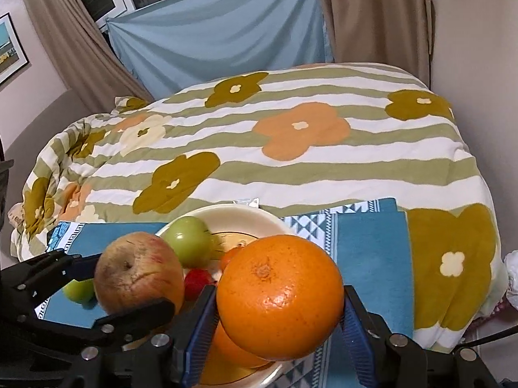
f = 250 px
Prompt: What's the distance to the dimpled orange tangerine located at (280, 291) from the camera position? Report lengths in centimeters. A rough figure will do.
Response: Around 9 centimeters

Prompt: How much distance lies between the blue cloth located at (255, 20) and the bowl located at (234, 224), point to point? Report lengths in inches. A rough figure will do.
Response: Around 52 inches

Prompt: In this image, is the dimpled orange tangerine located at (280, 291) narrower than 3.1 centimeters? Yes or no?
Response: No

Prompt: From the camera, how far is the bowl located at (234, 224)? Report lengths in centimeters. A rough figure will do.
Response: Around 27 centimeters

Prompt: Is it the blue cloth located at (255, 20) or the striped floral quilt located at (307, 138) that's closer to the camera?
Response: The striped floral quilt

